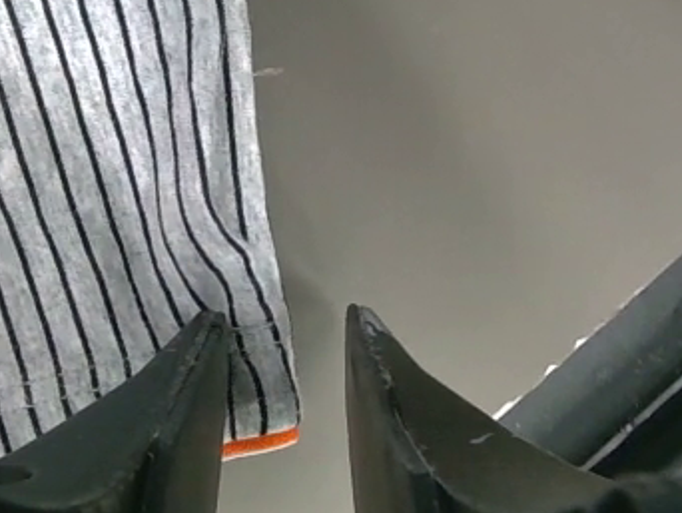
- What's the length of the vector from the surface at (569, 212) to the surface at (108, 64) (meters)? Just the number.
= 0.098
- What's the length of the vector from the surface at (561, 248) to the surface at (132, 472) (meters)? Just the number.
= 0.118
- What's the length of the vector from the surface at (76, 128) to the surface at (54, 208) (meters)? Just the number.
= 0.016
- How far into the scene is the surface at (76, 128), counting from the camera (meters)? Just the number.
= 0.139
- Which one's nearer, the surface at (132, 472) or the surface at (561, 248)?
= surface at (132, 472)
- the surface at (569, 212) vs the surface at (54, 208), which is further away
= surface at (569, 212)
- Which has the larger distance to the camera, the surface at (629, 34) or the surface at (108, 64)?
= surface at (629, 34)
